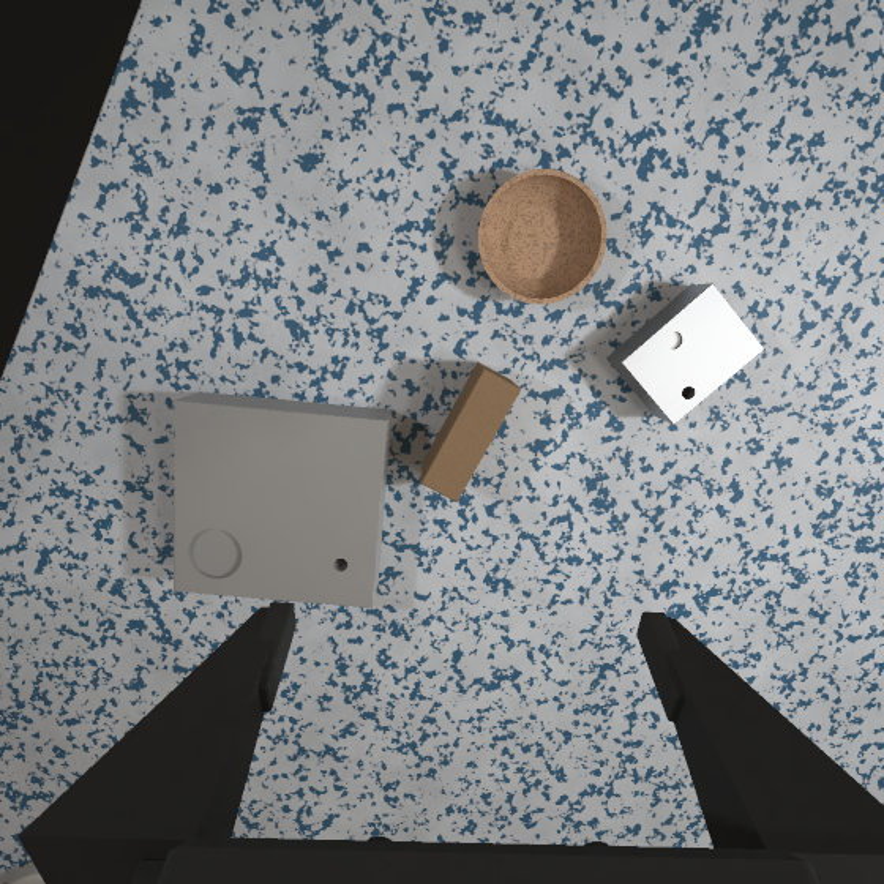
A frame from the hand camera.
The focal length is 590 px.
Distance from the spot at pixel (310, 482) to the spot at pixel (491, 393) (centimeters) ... 13
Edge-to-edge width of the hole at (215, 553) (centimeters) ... 4
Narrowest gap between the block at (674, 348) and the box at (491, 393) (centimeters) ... 7
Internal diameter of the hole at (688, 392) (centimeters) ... 1
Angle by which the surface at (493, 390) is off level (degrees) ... 0
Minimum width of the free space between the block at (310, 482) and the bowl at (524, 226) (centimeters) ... 11
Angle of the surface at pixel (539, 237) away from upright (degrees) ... 90
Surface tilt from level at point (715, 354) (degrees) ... 0
